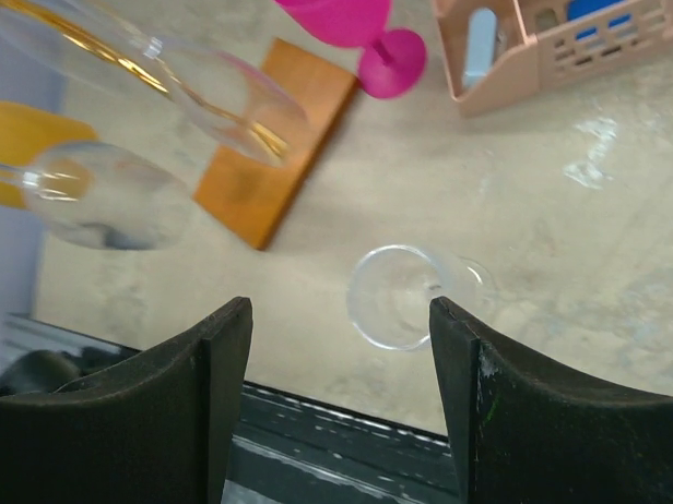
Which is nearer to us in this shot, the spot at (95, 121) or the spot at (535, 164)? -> The spot at (535, 164), I think.
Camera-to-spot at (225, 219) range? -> Close to 49.7 centimetres.
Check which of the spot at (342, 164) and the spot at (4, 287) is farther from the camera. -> The spot at (4, 287) is more distant.
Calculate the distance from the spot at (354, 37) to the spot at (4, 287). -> About 68.9 centimetres, straight-line.
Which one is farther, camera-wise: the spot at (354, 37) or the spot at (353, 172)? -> The spot at (353, 172) is farther.
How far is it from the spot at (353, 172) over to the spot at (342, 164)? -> That's roughly 1.7 centimetres.
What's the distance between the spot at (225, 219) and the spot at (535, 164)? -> About 32.9 centimetres, straight-line.
